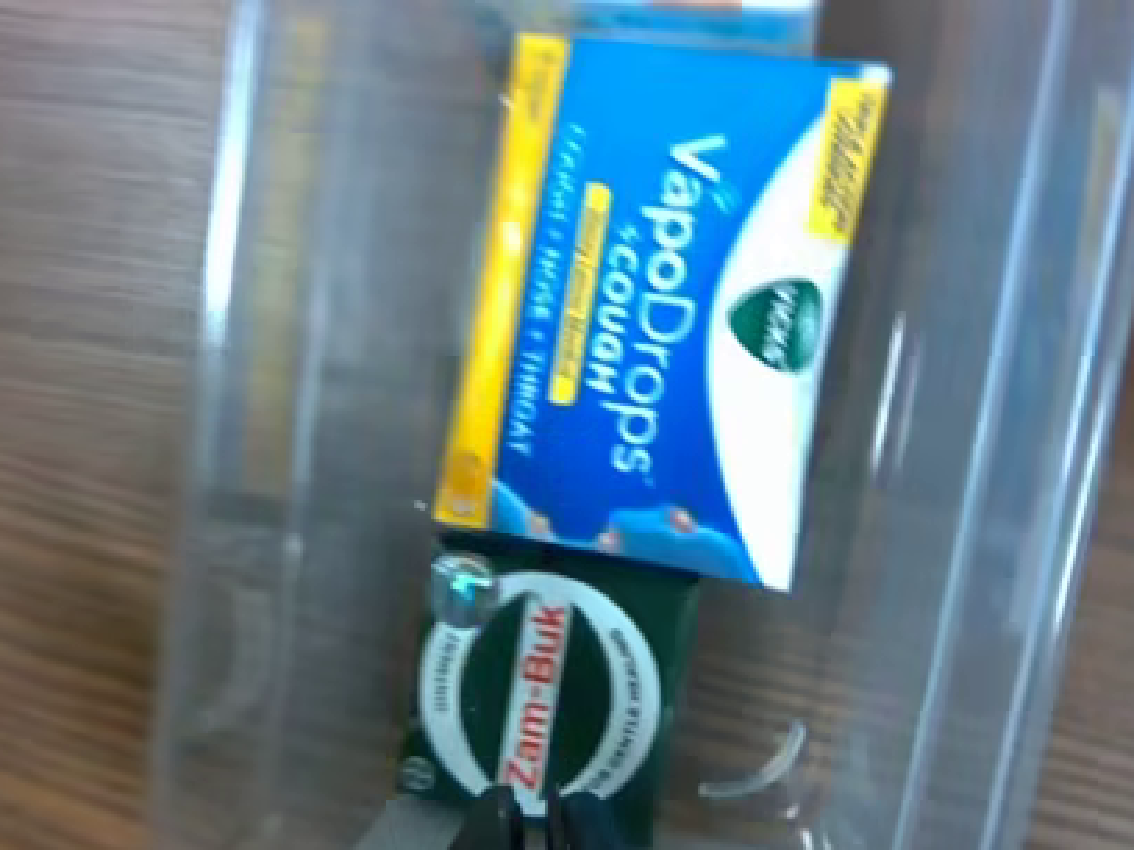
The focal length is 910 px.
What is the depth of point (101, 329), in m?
0.25
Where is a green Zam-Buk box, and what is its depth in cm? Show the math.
Location: (543, 709)
Edge pixels: (420, 661), (671, 711)
Span in pixels = √((671 - 420)² + (711 - 661)²) = 256 px
Real span ≈ 5.8 cm
Distance = focal length · real span / span in pixels = 910 · 5.8 / 256 = 20.6 cm
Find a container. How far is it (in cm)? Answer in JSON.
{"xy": [851, 768], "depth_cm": 22.4}
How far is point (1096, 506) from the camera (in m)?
0.21
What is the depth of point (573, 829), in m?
0.08
